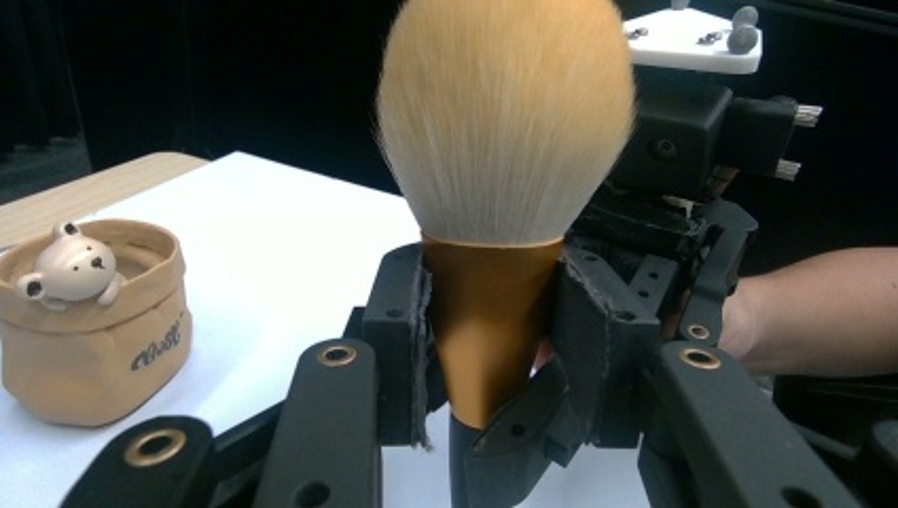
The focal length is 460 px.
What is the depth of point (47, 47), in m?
1.60
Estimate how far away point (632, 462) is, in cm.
27.7
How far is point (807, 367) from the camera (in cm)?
26.3
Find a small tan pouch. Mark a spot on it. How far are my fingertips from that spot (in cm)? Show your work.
Where the fingertips would meet: at (488, 284), depth: about 11.4 cm
Small tan pouch: at (90, 327), depth: about 20.4 cm
Ahead = object depth - fingertip depth = 20.4 - 11.4 = 9.0 cm
Right of the fingertips: about -17.0 cm
Down from the fingertips: about 2.5 cm
Distance = sqrt(ahead^2 + right^2 + down^2) = sqrt(9.0^2 + (-17.0)^2 + 2.5^2) = 19.4 cm
